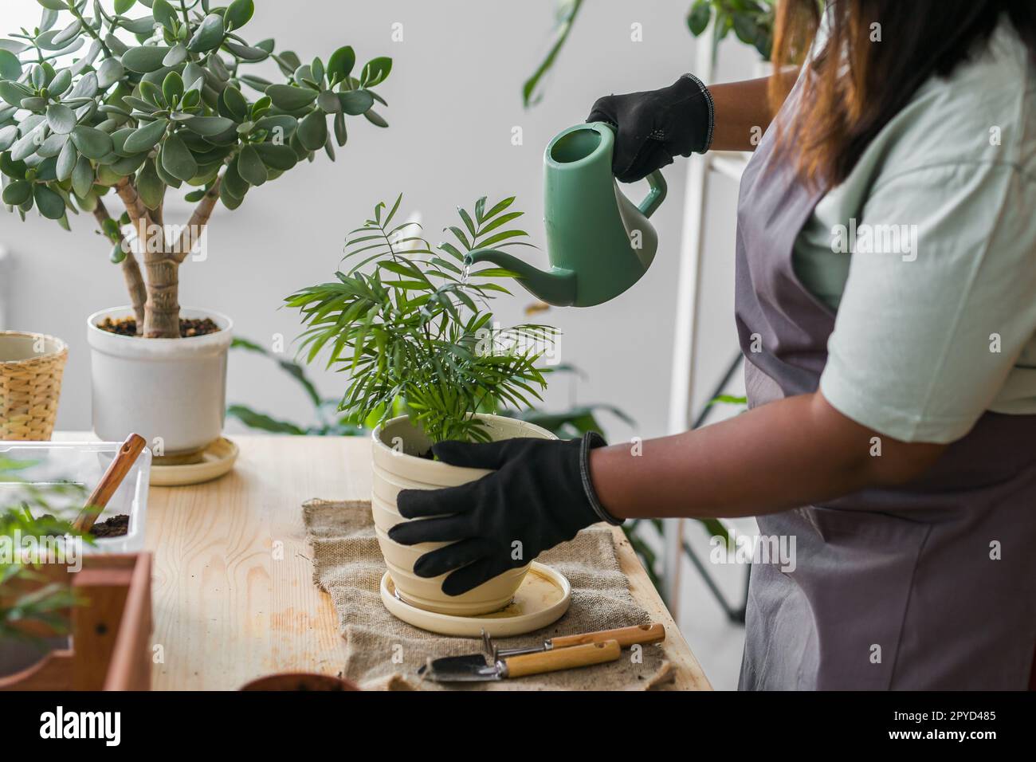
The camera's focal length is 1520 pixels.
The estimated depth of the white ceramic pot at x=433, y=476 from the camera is 50 inches.
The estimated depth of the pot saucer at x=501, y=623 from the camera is 52 inches.
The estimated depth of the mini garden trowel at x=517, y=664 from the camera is 49 inches.
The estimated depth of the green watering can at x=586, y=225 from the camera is 56 inches.
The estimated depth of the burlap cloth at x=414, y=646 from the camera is 51 inches.
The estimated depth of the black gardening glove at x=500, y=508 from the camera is 48 inches.
